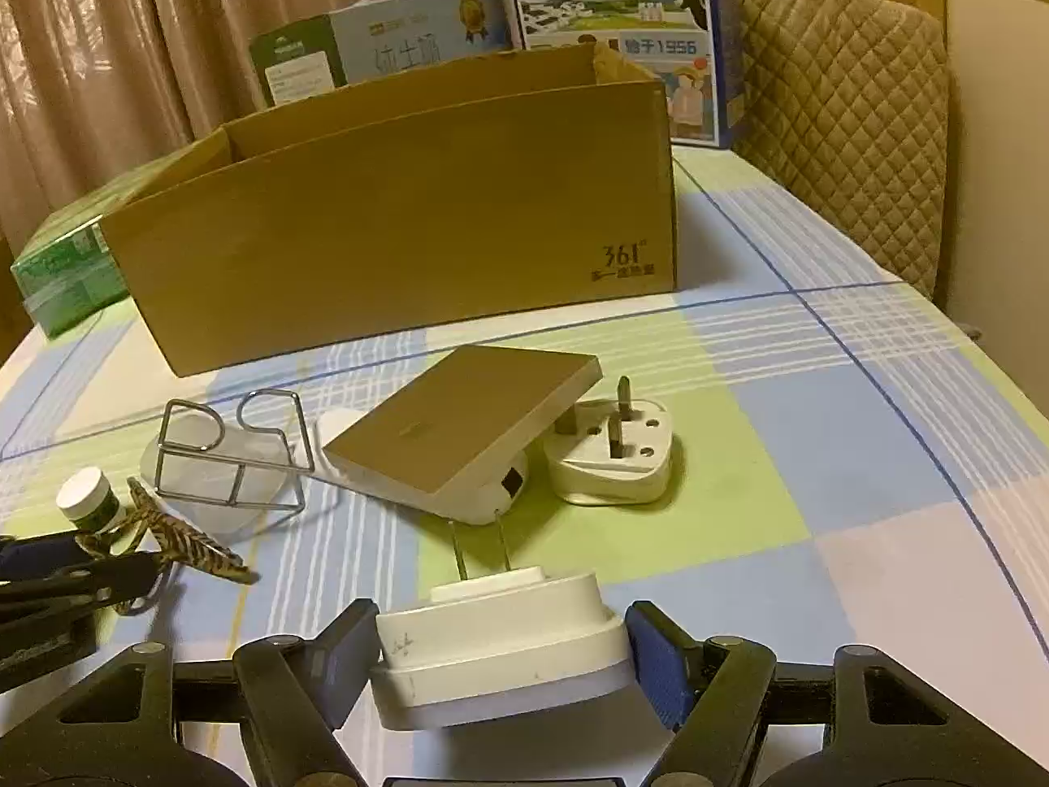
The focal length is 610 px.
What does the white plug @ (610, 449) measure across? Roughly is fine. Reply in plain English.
The white plug @ (610, 449) is approximately 5cm in width.
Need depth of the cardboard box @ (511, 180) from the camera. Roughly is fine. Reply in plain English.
The cardboard box @ (511, 180) appears at a camera distance of 29cm.
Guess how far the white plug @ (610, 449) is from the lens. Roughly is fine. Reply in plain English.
The white plug @ (610, 449) has a depth from the camera of 22cm.
